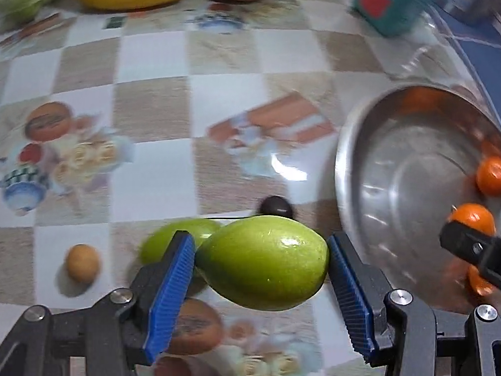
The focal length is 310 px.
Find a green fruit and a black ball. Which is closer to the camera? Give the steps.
Green fruit: at (264, 261), depth ≈ 10.4 cm
Black ball: at (275, 204), depth ≈ 19.9 cm
Compare the depths: 10.4 < 19.9
Answer: green fruit
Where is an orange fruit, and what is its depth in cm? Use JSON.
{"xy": [494, 175], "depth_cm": 22.5}
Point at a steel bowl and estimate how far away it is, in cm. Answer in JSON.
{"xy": [411, 148], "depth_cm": 25.8}
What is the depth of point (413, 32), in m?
0.346
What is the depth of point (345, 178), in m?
0.201
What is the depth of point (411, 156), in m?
0.255
